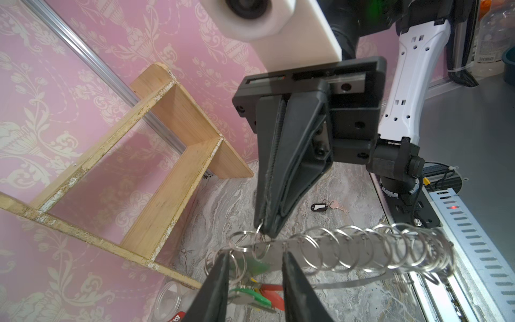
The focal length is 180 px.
By how much, and which way, is the key @ (335,206) off to the side of the gripper? No need to be exact.
Right 0.22 m.
how far in front of the tool tip is the key @ (335,206), along the approach
No need to be exact.
0.31 m.
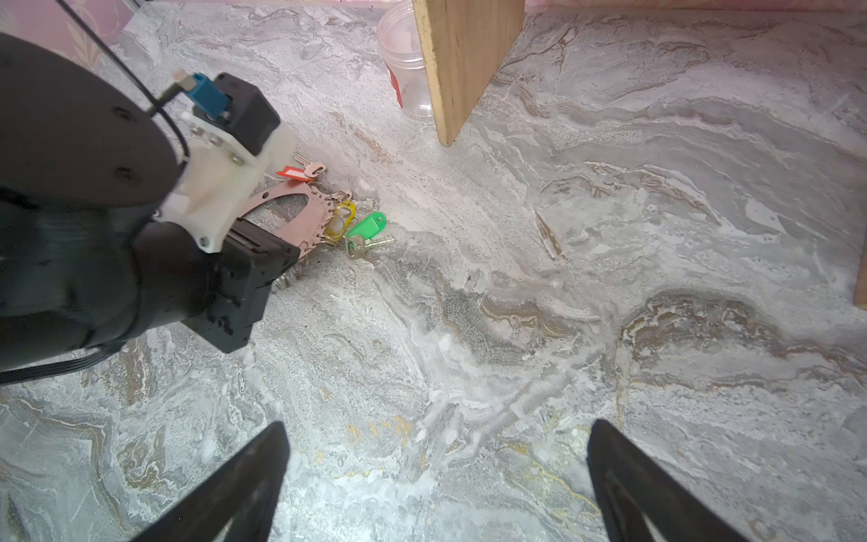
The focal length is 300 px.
By how much, and which way, is the green tag @ (371,224) off to the side of the gripper? No need to be exact.
Left 0.07 m.
how far in front of the tool tip is the green tag @ (371,224), along the approach
No need to be exact.
0.26 m.
